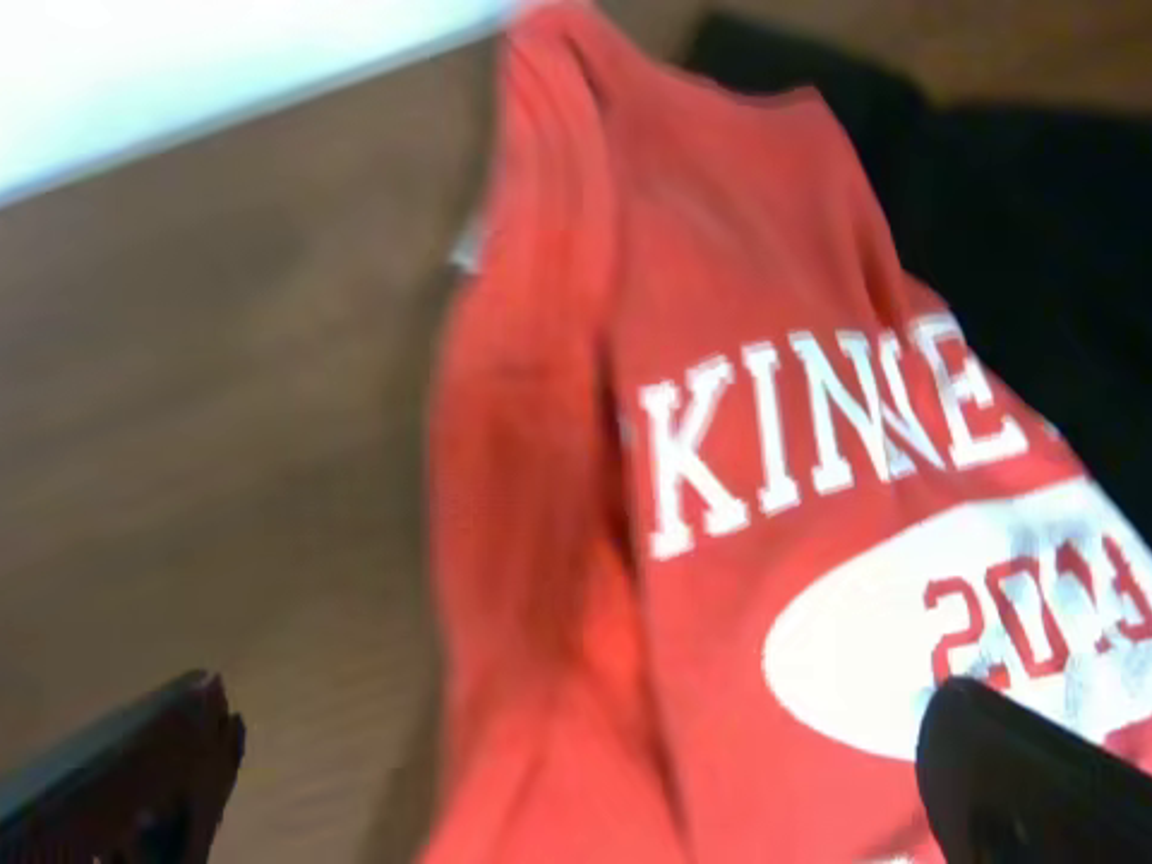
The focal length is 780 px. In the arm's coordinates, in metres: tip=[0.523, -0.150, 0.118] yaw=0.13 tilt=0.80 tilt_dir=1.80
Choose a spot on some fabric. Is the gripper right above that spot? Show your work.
Fabric: pixel (771, 524)
Going straight down, the gripper lands at: (614, 723)
Offset right in the picture ≈ 0.037 m
Offset up in the picture ≈ 0.043 m
Picture right, in the arm's axes = (cos(yaw), sin(yaw)) = (cos(0.13), sin(0.13)) = (0.992, 0.130)
Picture up, in the arm's axes = (-sin(yaw), cos(yaw)) = (-0.130, 0.992)
Move = offset right × picture right + offset up × picture up = 0.037 × (0.992, 0.130) + 0.043 × (-0.130, 0.992) = (0.031, 0.047) m
Target = tip + move = (0.523, -0.150) + (0.031, 0.047) = (0.554, -0.103) m
Distance to move = √(0.031² + 0.047²) = 0.056 m
Lined up (within 0.02 m)? 0.056 ≥ 0.02, so no
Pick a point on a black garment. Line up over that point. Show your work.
Black garment: pixel (1129, 248)
Going straight down, the gripper lands at: (614, 723)
Offset right in the picture ≈ 0.149 m
Offset up in the picture ≈ 0.129 m
Picture right, in the arm's axes = (cos(yaw), sin(yaw)) = (cos(0.13), sin(0.13)) = (0.992, 0.130)
Picture up, in the arm's axes = (-sin(yaw), cos(yaw)) = (-0.130, 0.992)
Move = offset right × picture right + offset up × picture up = 0.149 × (0.992, 0.130) + 0.129 × (-0.130, 0.992) = (0.131, 0.147) m
Target = tip + move = (0.523, -0.150) + (0.131, 0.147) = (0.654, -0.003) m
Distance to move = √(0.131² + 0.147²) = 0.197 m
Lined up before moving (within 0.02 m)? 0.197 ≥ 0.02, so no
